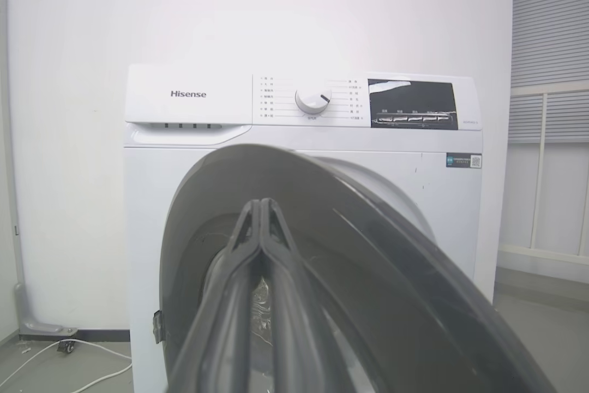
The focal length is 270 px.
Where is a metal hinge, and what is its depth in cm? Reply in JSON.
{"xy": [157, 320], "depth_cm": 41.8}
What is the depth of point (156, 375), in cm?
45.3
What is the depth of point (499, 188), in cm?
108.0
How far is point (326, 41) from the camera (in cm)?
99.1
